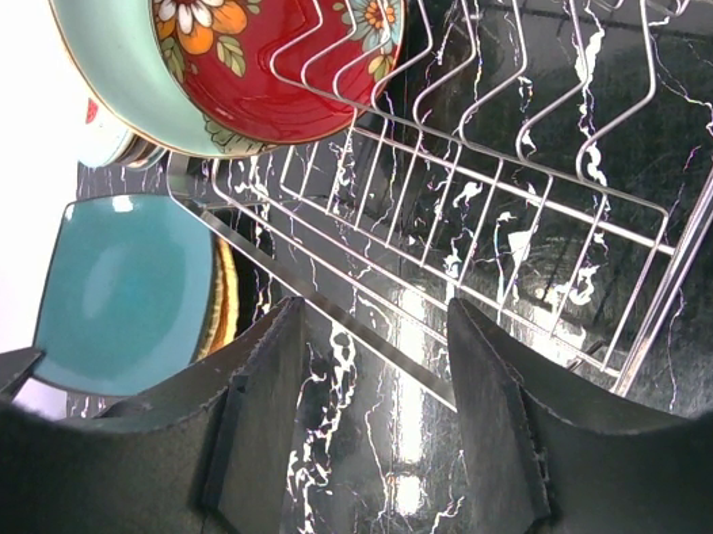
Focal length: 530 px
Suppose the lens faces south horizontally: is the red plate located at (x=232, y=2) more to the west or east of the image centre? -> east
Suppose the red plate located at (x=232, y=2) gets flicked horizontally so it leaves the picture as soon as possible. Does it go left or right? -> left
